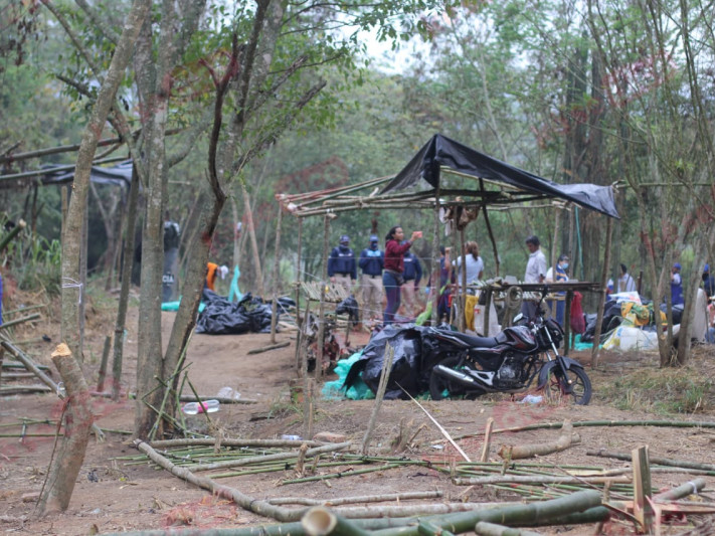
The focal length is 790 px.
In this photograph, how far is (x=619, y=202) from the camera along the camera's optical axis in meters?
13.8

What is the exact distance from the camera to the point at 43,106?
22.0m

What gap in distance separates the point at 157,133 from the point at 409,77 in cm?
1520

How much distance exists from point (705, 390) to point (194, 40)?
6.11 metres

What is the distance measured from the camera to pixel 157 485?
5.25 m

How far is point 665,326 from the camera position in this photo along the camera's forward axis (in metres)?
11.5

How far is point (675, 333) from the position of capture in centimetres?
1014

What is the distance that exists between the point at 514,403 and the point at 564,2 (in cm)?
826

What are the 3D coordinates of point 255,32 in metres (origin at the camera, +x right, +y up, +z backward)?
(-0.81, 1.87, -6.31)

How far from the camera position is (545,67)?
17.2 metres

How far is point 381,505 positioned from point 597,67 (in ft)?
37.7

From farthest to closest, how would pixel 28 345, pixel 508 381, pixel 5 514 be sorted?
pixel 28 345 > pixel 508 381 > pixel 5 514

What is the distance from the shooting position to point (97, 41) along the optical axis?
781 centimetres

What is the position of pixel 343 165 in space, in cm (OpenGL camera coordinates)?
(-42, 305, -2360)

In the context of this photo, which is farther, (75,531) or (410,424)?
(410,424)

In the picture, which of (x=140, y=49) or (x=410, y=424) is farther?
(x=140, y=49)

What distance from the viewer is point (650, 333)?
38.9 ft

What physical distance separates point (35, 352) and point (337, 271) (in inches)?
224

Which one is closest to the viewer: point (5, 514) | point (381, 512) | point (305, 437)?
point (381, 512)

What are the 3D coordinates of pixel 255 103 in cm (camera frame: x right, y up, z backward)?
(-92, 149, -717)

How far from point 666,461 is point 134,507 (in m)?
3.17

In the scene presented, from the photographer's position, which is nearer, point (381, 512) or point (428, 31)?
point (381, 512)

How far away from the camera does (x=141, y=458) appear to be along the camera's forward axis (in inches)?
244
